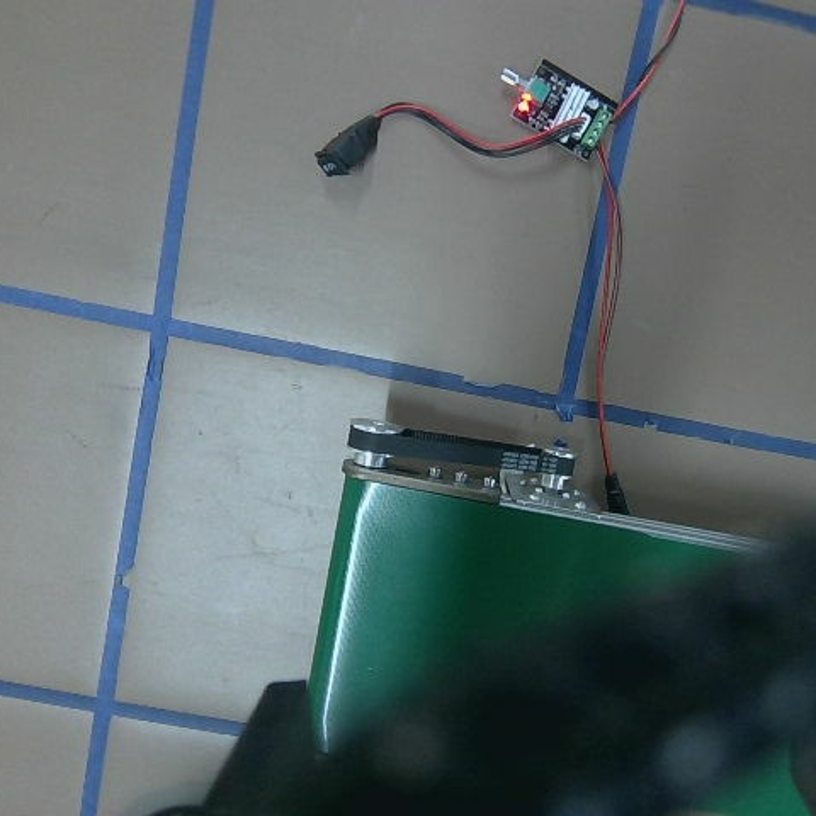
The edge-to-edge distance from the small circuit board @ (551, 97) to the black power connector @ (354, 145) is 0.072 m.
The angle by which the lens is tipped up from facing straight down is 9°.
